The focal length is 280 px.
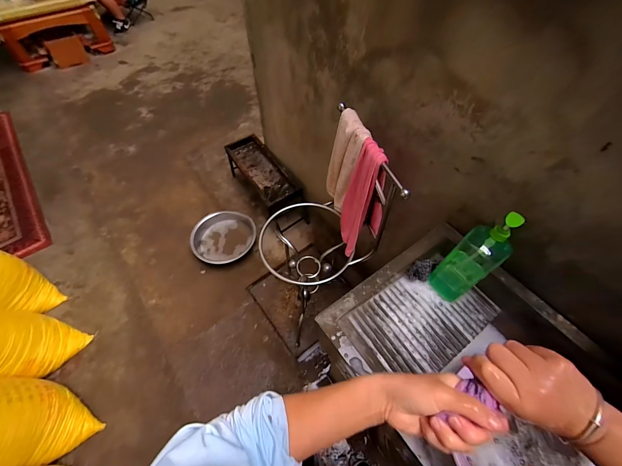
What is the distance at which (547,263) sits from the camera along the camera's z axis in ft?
2.269

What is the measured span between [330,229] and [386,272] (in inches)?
37.82

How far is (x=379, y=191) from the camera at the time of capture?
0.780 m

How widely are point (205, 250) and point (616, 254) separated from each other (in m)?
1.750

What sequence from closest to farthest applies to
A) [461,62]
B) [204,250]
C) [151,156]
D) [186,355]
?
1. [461,62]
2. [186,355]
3. [204,250]
4. [151,156]

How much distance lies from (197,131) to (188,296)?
162.7cm

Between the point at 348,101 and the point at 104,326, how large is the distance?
1.669 m

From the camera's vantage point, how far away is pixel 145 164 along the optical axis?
2350 millimetres

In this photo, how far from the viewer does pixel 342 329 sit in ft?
2.293

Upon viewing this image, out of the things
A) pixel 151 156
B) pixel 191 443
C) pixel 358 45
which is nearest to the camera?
pixel 191 443

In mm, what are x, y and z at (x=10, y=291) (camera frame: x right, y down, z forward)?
(-1429, 280, 1346)

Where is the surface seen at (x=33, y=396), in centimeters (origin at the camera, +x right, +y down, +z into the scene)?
(-108.1, 63.7, 110.1)

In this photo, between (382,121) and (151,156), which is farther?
(151,156)

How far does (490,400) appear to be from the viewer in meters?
0.293

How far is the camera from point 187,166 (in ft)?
7.583

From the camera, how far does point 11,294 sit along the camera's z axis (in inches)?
53.13

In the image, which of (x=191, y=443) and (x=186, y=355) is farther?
(x=186, y=355)

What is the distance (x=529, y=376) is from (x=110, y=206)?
2447mm

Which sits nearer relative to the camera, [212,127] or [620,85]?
[620,85]

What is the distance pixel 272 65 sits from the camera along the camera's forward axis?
129.6 cm

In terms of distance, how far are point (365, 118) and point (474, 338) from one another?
0.732 metres

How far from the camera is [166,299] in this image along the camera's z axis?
5.389 ft

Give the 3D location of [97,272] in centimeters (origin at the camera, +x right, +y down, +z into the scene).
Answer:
(-129.8, 24.1, 172.4)
